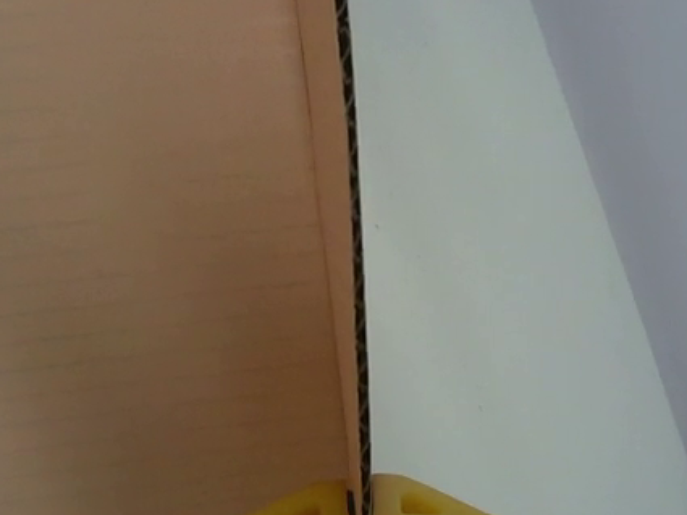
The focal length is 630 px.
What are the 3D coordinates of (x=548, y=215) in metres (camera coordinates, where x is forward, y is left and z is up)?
(0.384, -0.125, 0.026)

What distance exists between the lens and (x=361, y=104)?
0.875 feet

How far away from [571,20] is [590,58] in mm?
30

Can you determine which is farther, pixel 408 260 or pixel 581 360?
pixel 581 360

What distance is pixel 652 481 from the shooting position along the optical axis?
42.2 centimetres

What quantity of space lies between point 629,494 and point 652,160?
9.05 inches

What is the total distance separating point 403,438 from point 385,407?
0.050 feet

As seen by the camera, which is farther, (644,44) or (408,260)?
(644,44)

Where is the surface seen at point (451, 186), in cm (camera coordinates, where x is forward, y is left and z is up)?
(30.7, -5.3, 3.4)

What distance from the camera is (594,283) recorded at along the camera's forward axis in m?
0.415

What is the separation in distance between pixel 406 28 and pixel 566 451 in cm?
23.7

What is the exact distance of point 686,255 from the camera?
0.457 m

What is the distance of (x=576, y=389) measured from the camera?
364mm

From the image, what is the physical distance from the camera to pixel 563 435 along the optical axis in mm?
340

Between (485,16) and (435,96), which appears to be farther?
(485,16)

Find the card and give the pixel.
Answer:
(75, 210)

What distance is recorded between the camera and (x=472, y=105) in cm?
34.1

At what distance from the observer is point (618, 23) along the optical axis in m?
0.426
